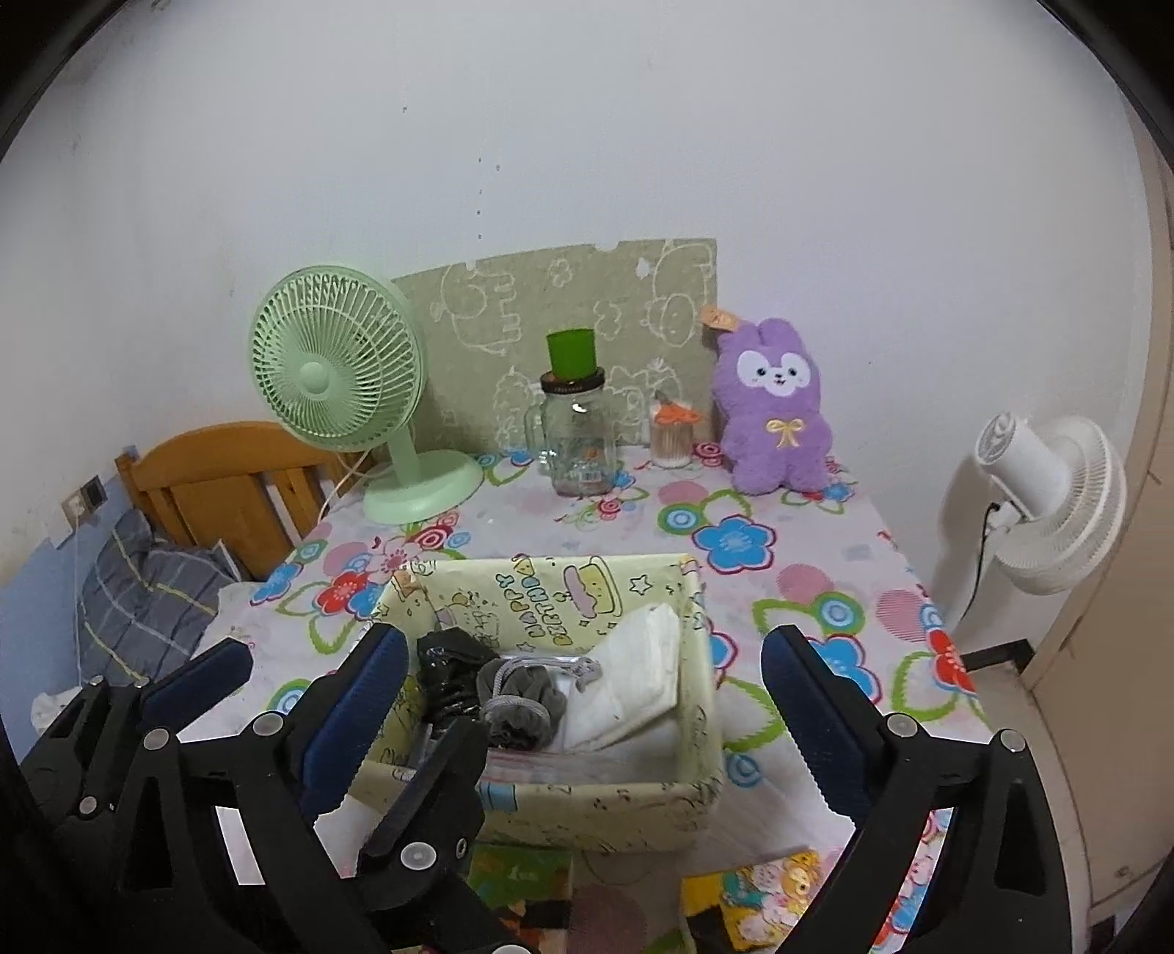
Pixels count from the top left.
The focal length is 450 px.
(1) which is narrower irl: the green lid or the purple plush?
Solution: the green lid
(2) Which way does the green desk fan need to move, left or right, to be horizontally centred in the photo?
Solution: right
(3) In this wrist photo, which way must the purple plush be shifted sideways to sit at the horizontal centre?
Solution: left
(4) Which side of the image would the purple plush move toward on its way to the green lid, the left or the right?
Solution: left
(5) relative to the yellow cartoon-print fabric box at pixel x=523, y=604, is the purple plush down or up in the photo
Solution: up
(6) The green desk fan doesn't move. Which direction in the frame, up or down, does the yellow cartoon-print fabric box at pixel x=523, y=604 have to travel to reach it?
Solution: up
